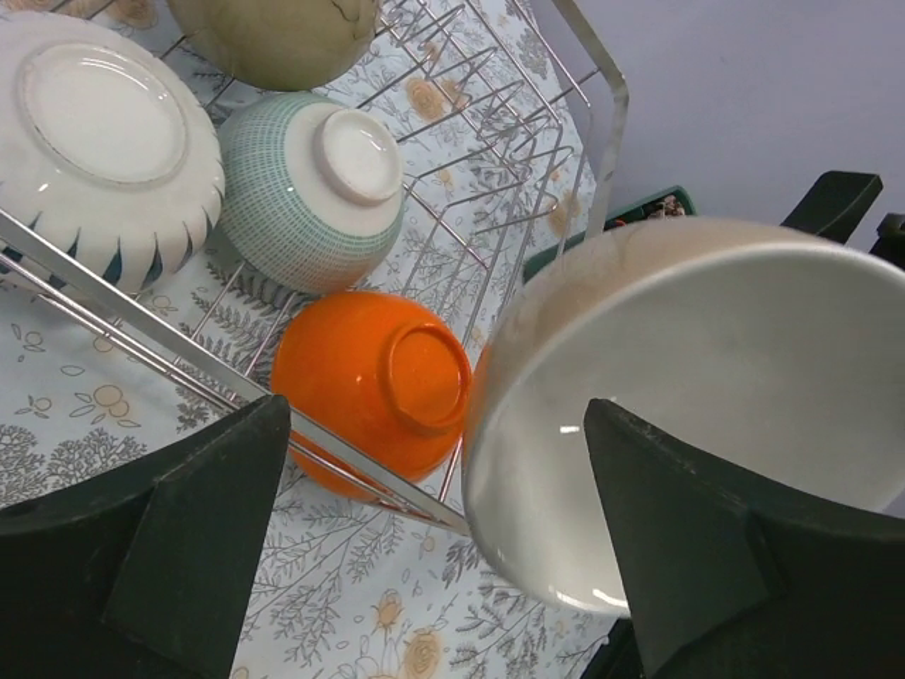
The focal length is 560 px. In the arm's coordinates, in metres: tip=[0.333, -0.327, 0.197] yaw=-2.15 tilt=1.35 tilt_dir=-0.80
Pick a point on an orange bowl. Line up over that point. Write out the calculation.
Orange bowl: at (369, 364)
Going straight down, the gripper lands at: (310, 445)
Offset right in the image ≈ 0.045 m
Offset up in the image ≈ 0.050 m
Image right, in the arm's axes = (cos(yaw), sin(yaw)) = (cos(-2.15), sin(-2.15)) = (-0.547, -0.837)
Image up, in the arm's axes = (-sin(yaw), cos(yaw)) = (0.837, -0.547)
Move = offset right × image right + offset up × image up = 0.045 × (-0.547, -0.837) + 0.050 × (0.837, -0.547) = (0.017, -0.065) m
Target = tip + move = (0.333, -0.327) + (0.017, -0.065) = (0.350, -0.392) m
Distance to move = √(0.017² + (-0.065)²) = 0.067 m
Lined up before the move (within 0.02 m)? 0.067 ≥ 0.02, so no
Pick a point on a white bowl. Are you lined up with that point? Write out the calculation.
White bowl: at (111, 169)
Going straight down, the gripper lands at: (310, 445)
Offset right in the image ≈ -0.076 m
Offset up in the image ≈ 0.090 m
Image right, in the arm's axes = (cos(yaw), sin(yaw)) = (cos(-2.15), sin(-2.15)) = (-0.547, -0.837)
Image up, in the arm's axes = (-sin(yaw), cos(yaw)) = (0.837, -0.547)
Move = offset right × image right + offset up × image up = -0.076 × (-0.547, -0.837) + 0.090 × (0.837, -0.547) = (0.117, 0.014) m
Target = tip + move = (0.333, -0.327) + (0.117, 0.014) = (0.450, -0.313) m
Distance to move = √(0.117² + 0.014²) = 0.118 m
Lined up (within 0.02 m)? 0.118 ≥ 0.02, so no
